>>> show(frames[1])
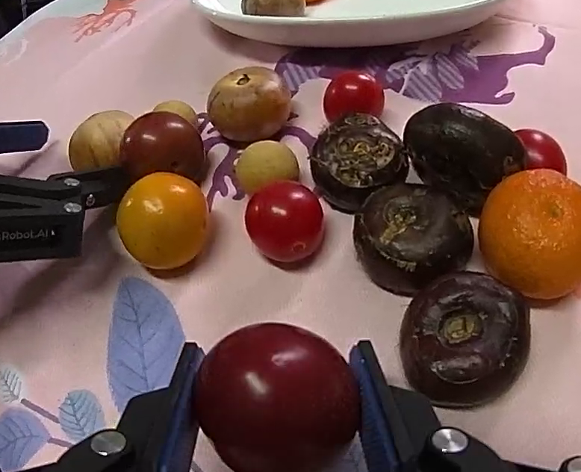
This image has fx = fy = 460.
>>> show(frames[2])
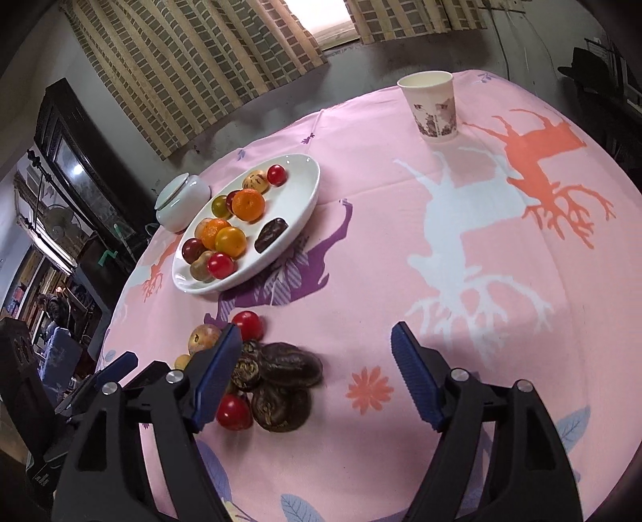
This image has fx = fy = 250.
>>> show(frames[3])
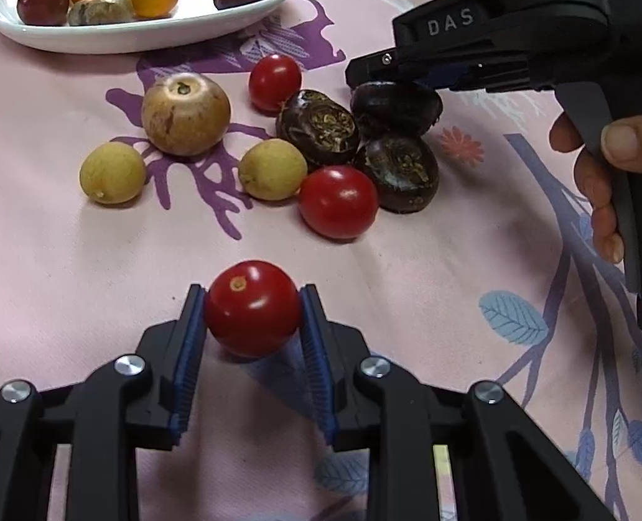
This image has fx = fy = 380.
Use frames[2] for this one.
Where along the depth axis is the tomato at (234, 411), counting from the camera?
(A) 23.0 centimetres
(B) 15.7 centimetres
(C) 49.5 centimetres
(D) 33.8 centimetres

B

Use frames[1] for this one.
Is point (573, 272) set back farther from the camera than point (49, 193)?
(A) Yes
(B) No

B

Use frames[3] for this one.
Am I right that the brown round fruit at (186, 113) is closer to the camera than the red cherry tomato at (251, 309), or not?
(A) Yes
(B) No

B

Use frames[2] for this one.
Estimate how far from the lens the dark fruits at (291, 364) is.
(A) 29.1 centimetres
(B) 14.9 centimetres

B

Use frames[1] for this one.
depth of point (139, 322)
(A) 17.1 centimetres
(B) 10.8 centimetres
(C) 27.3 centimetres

A

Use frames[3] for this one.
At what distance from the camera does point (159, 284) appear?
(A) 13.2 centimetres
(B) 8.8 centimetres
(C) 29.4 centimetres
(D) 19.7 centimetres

A

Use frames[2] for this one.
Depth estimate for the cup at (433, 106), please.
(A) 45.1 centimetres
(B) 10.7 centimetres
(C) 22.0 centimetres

C

